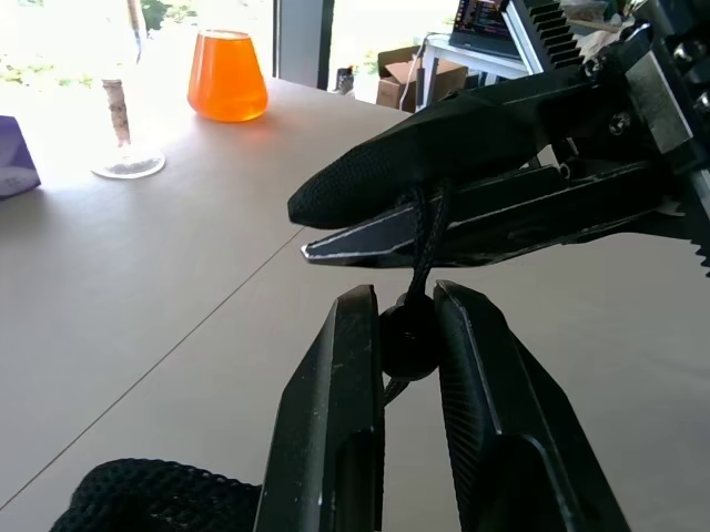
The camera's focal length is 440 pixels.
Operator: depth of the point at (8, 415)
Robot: approximately 21.1 cm
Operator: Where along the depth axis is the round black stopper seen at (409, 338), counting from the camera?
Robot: approximately 8.9 cm
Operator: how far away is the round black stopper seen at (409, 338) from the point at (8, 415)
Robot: approximately 22.6 cm
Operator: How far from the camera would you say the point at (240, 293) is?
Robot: approximately 30.0 cm
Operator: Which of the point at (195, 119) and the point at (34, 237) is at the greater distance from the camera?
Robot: the point at (195, 119)
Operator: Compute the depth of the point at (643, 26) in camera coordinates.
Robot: approximately 8.8 cm
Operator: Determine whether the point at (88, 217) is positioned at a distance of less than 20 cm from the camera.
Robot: no
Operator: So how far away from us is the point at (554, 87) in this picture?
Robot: approximately 9.9 cm
